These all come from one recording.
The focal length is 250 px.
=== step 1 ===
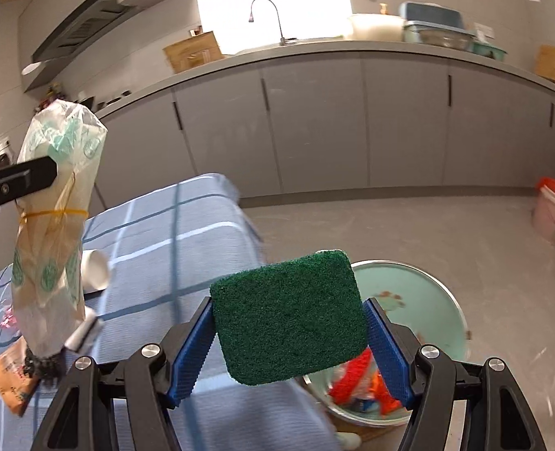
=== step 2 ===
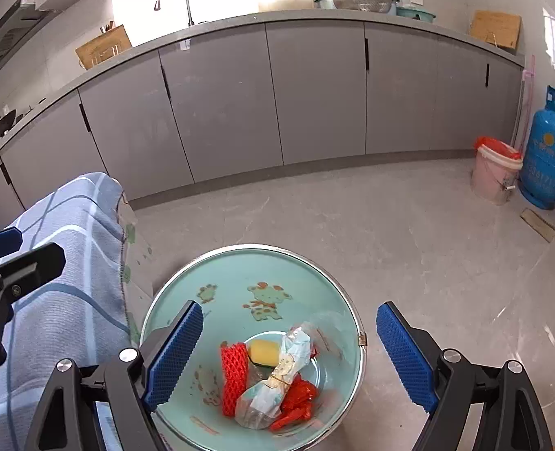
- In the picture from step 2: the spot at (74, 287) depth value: 6.6 inches
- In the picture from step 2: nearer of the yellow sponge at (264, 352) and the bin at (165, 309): the bin
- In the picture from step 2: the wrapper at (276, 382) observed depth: 10.7 inches
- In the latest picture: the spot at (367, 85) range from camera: 36.4 inches
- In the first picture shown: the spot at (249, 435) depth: 4.5 inches
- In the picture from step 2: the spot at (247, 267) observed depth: 11.4 inches
